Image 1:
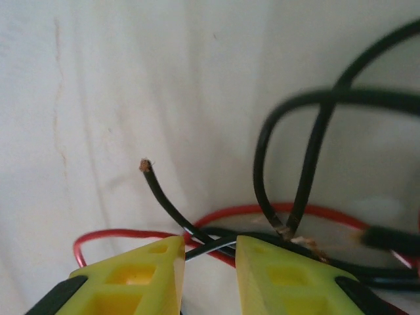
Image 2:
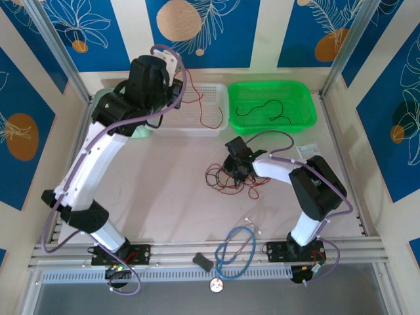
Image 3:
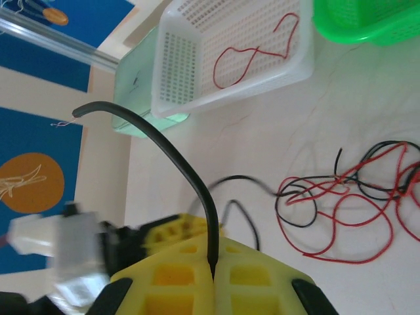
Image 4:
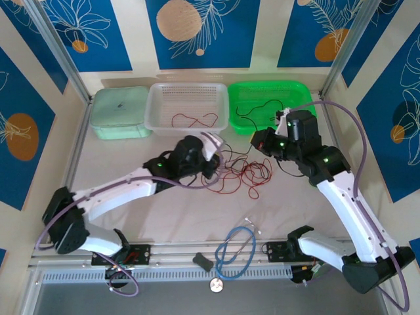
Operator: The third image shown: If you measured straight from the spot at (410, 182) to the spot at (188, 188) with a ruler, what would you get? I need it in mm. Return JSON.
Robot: {"estimate_mm": 401}
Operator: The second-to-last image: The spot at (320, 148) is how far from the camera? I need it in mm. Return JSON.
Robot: {"estimate_mm": 378}
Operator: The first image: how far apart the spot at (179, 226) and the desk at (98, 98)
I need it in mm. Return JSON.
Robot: {"estimate_mm": 67}
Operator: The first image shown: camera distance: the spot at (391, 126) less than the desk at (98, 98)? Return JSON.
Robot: {"estimate": true}
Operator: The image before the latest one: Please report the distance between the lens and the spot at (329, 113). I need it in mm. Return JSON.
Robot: {"estimate_mm": 376}
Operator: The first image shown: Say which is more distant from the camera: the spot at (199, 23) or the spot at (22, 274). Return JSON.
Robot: {"estimate": "spot at (22, 274)"}
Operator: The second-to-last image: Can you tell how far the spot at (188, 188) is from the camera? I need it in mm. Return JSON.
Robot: {"estimate_mm": 581}
